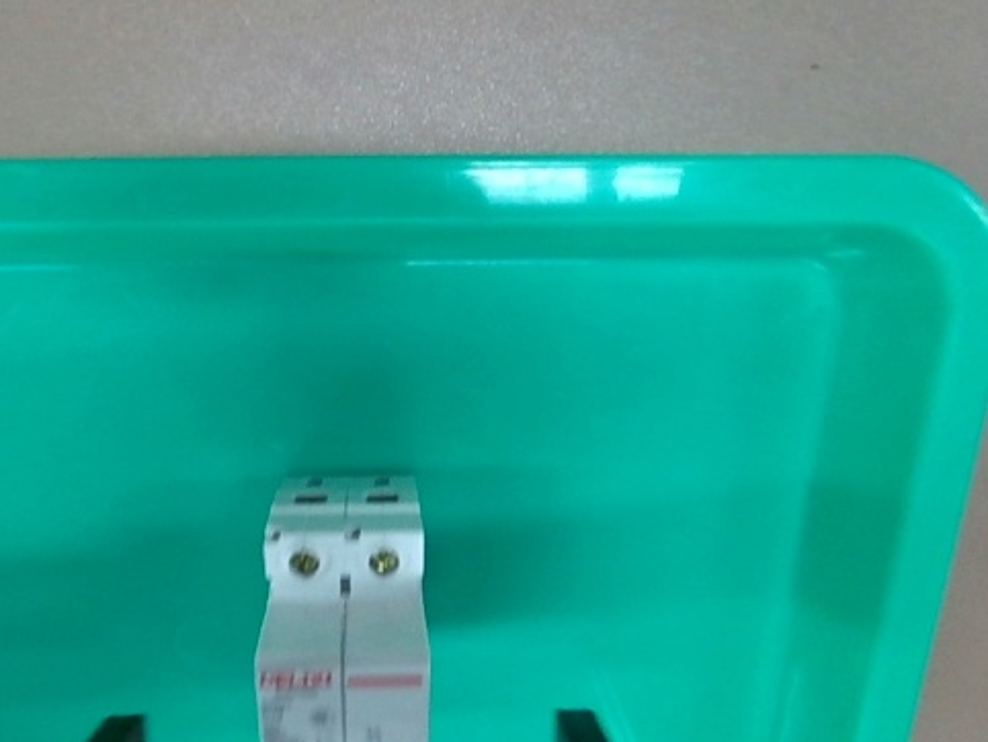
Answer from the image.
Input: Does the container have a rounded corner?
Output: Yes, it does
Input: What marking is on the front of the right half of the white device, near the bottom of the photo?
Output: A pinkish-red horizontal stripe
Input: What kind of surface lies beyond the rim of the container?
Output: A plain greyish-beige surface
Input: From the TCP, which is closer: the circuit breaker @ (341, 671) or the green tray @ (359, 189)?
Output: The circuit breaker.
